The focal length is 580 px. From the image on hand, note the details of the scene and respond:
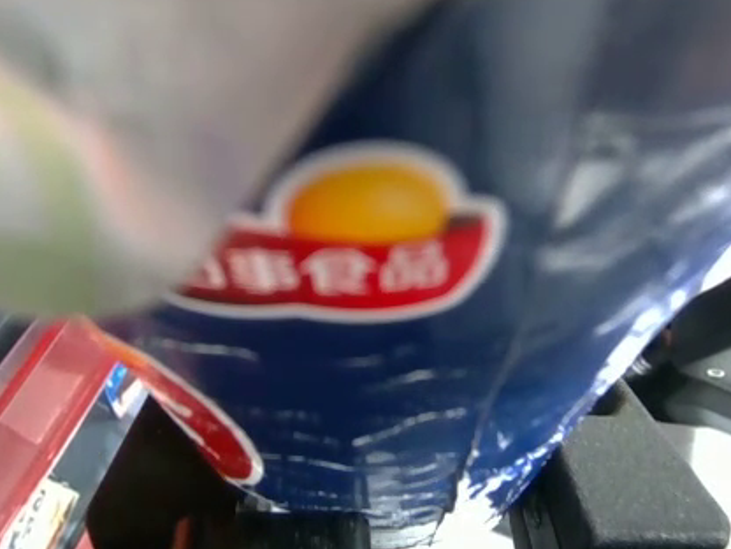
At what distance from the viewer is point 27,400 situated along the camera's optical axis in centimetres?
17.7

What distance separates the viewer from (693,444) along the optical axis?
11.30 inches

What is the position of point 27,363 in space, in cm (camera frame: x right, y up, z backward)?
(-10.7, -2.8, -17.4)

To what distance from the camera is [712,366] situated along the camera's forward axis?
0.891 feet

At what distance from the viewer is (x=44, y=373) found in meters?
0.182

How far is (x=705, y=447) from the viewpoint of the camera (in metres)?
0.286

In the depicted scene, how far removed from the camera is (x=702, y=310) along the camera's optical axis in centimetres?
27.7

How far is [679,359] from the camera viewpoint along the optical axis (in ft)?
0.924

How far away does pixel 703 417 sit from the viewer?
28.7 cm

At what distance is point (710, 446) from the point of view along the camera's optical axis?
28.6 centimetres
